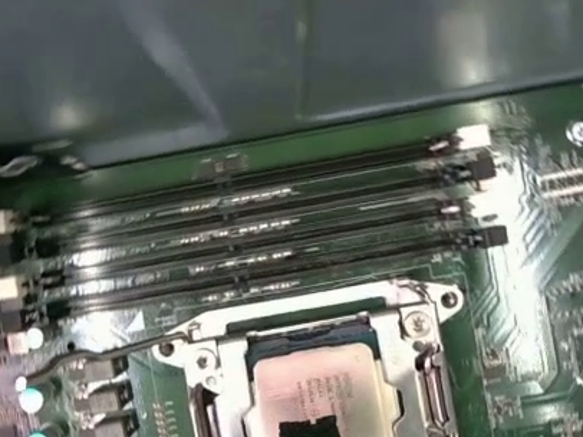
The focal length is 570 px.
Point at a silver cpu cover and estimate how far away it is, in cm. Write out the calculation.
Position in the image: (371, 368)
Opposite edges: (195, 427), (448, 384)
Apparent size = √((448 − 195)² + (427 − 384)²) = 257 px
Actual size ≈ 8.2 cm
Depth = focal length × actual size / apparent size = 570 × 8.2 / 257 = 18.2 cm
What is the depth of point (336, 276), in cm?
18.7
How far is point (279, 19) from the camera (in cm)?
9.2
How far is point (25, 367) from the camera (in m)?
0.190
